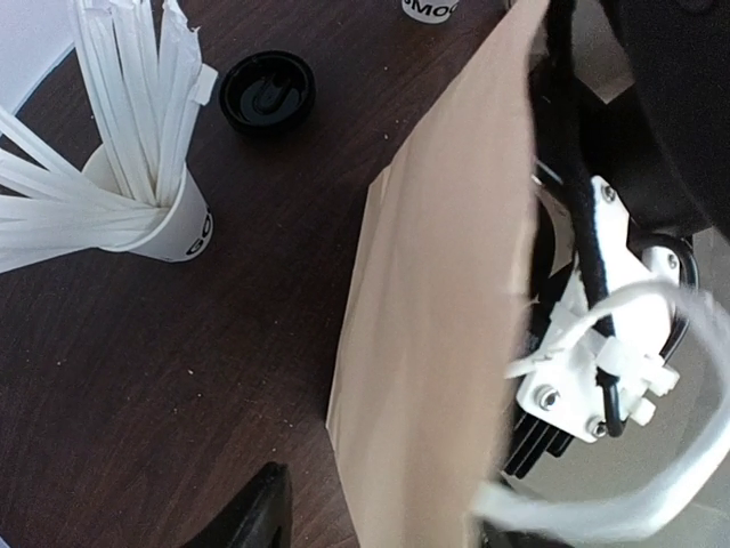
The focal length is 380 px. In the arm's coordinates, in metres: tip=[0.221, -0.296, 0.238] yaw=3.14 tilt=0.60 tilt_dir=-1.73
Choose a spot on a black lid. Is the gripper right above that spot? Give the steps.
Black lid: pixel (267, 91)
Spot straight below the gripper: (350, 393)
Gap right in the picture ~ -0.086 m
Gap up in the picture ~ 0.274 m
Picture right, in the arm's axes = (cos(yaw), sin(yaw)) = (cos(3.14), sin(3.14)) = (-1.000, 0.002)
Picture up, in the arm's axes = (-sin(yaw), cos(yaw)) = (-0.002, -1.000)
Move = gap right * picture right + gap up * picture up = -0.086 * (-1.000, 0.002) + 0.274 * (-0.002, -1.000) = (0.085, -0.274) m
Target = tip + move = (0.221, -0.296) + (0.085, -0.274) = (0.306, -0.570) m
Distance to move = sqrt(0.085**2 + (-0.274)**2) = 0.287 m
Lined up (within 0.02 m)? 0.287 >= 0.02, so no
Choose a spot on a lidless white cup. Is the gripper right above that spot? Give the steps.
Lidless white cup: pixel (184, 233)
Spot straight below the gripper: (350, 393)
Gap right in the picture ~ -0.124 m
Gap up in the picture ~ 0.116 m
Picture right, in the arm's axes = (cos(yaw), sin(yaw)) = (cos(3.14), sin(3.14)) = (-1.000, 0.002)
Picture up, in the arm's axes = (-sin(yaw), cos(yaw)) = (-0.002, -1.000)
Move = gap right * picture right + gap up * picture up = -0.124 * (-1.000, 0.002) + 0.116 * (-0.002, -1.000) = (0.124, -0.116) m
Target = tip + move = (0.221, -0.296) + (0.124, -0.116) = (0.345, -0.412) m
Distance to move = sqrt(0.124**2 + (-0.116)**2) = 0.170 m
Lined up (within 0.02 m)? 0.170 >= 0.02, so no
